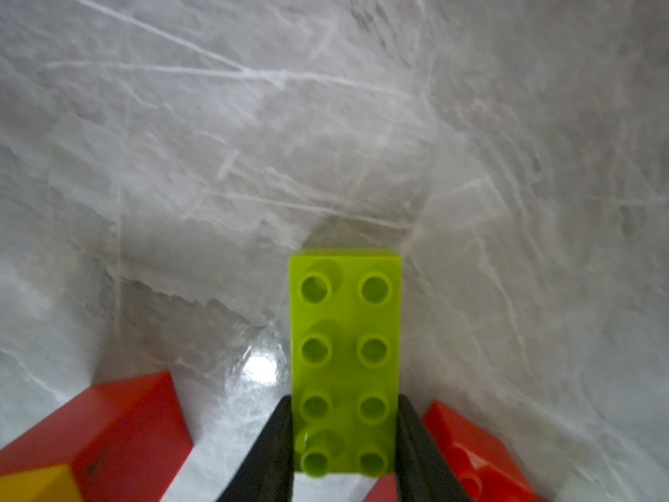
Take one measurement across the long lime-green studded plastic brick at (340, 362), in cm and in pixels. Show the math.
Actual span: about 3.0 cm
Opposite edges: (292, 362), (398, 362)
Span in pixels = 398 - 292 = 106 px
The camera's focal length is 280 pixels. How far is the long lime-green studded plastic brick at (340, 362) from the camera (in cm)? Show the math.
Distance from the camera = focal length * actual span / span in pixels = 280 * 3.0 / 106 = 7.9 cm
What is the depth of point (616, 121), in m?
0.09
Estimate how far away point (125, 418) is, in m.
0.08
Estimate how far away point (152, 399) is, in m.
0.09
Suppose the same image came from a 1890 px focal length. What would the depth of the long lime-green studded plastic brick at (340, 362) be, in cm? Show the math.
Distance from the camera = focal length * actual span / span in pixels = 1890 * 3.0 / 106 = 53.5 cm
